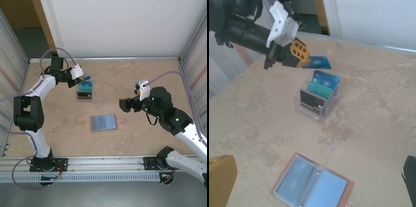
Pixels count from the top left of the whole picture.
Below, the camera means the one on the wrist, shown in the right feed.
Relative to where the gripper currently aims, the card holder @ (311,186) lies nineteen millimetres to the left and two hundred fifty-three millimetres down.
The forward offset of the card holder @ (311,186) from the gripper's fingertips along the tool axis is one hundred seventy-six millimetres.
